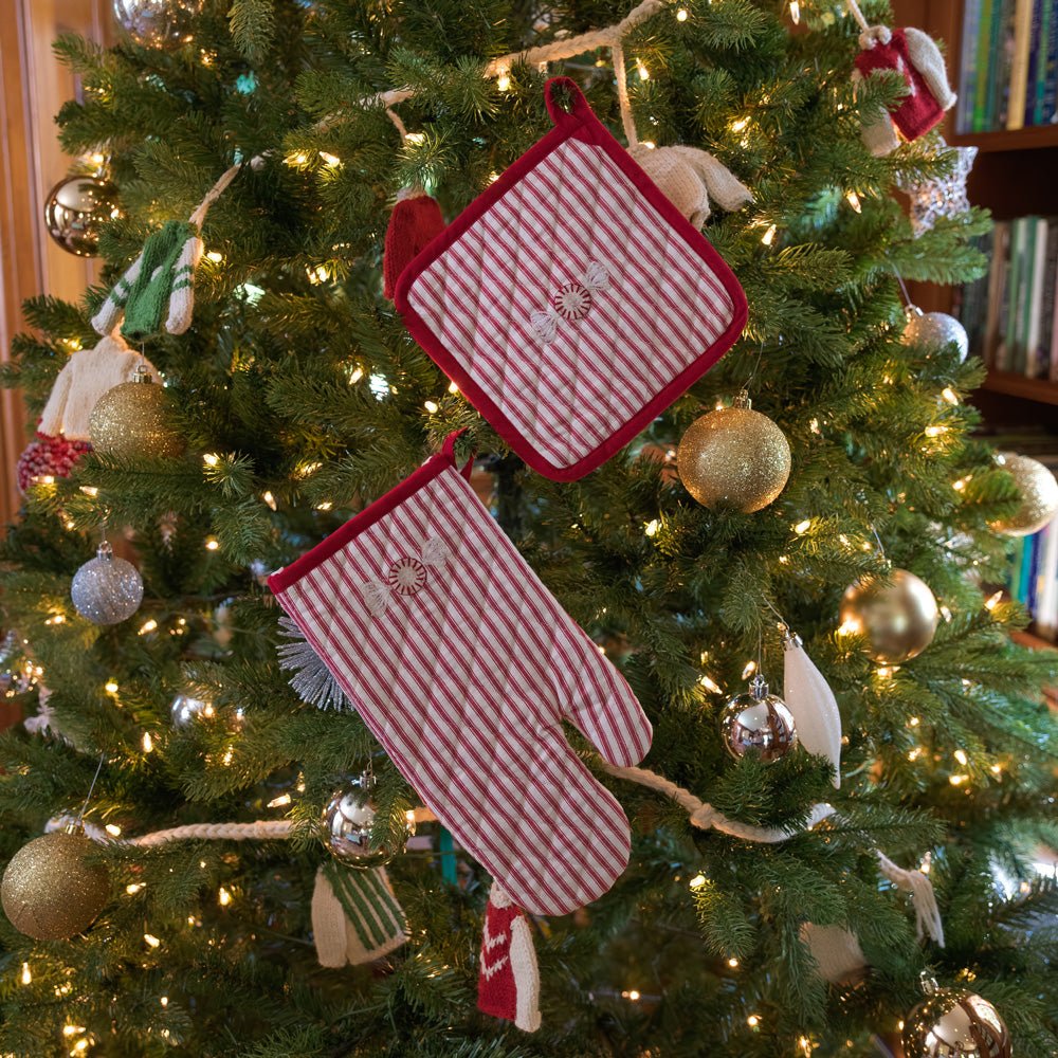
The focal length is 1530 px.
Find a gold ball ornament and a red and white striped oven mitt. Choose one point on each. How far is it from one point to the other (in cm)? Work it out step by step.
Gold ball ornament: pixel (734, 458), depth ≈ 111.0 cm
Red and white striped oven mitt: pixel (472, 685), depth ≈ 108.9 cm
Gap across the image ≈ 24.9 cm
Depth gap = 111.0 − 108.9 = 2.1 cm
Distance = √(gap across the image² + depth gap²) = √(24.9² + 2.1²) = 25.0 cm
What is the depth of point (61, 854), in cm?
116.3
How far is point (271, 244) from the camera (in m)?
1.23
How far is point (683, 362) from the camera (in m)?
1.10
